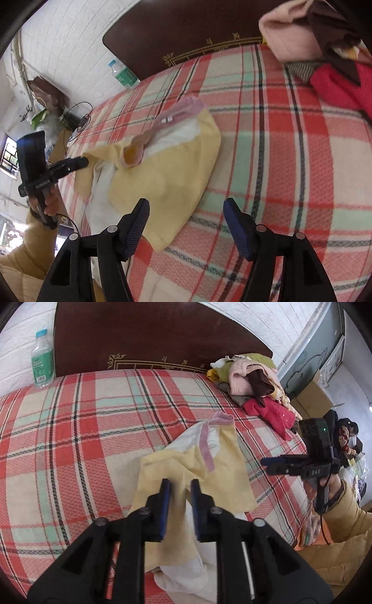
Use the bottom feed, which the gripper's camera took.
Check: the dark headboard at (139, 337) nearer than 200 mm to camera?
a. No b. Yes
a.
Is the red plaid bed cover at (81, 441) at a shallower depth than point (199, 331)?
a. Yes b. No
a.
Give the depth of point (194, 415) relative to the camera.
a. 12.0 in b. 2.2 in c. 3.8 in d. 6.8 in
a.
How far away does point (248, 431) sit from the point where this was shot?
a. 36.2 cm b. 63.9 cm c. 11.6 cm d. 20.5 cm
a.
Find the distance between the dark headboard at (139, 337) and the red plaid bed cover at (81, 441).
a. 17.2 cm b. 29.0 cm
b.
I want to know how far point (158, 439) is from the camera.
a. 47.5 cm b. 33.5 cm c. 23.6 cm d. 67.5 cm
c.
